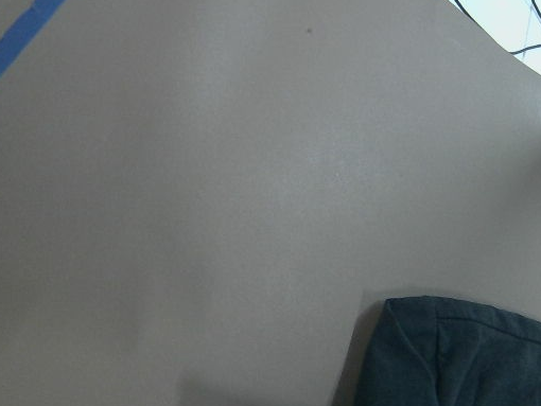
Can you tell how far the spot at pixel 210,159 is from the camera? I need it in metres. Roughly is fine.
0.25 metres
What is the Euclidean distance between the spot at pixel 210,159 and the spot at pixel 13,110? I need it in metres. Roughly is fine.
0.09 metres
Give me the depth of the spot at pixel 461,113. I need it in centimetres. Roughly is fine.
35 centimetres
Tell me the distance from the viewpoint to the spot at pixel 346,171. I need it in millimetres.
288 millimetres
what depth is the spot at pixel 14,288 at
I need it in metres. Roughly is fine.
0.19 metres
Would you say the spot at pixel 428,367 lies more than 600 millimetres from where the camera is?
no
